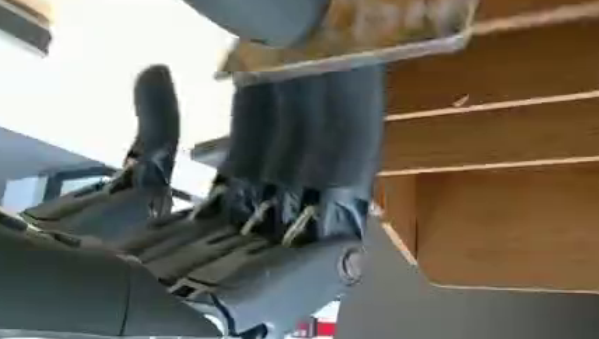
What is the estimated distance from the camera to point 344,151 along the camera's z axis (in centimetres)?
14.6

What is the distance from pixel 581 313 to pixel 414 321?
0.079 meters

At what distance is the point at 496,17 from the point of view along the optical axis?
5.44 inches

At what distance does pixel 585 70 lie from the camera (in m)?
0.149

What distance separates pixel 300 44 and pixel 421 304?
214mm

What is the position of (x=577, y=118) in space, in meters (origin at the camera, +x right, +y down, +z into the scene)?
(0.080, -0.015, 0.171)

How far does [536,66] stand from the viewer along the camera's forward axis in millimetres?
157

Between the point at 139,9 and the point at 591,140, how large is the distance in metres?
0.248

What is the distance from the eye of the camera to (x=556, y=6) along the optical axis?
13.1 centimetres

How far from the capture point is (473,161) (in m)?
0.182

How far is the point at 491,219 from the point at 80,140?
46.2cm

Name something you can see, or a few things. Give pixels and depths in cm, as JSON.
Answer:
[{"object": "yellowish card", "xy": [382, 4], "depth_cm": 12.6}]

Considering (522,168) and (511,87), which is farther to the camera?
(522,168)

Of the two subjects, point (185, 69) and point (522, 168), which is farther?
point (185, 69)

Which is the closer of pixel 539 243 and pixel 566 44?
pixel 566 44

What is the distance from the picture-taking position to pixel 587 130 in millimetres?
168

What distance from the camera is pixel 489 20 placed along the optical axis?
0.458ft

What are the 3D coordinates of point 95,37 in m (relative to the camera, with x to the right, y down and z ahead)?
(-0.124, -0.081, 0.367)
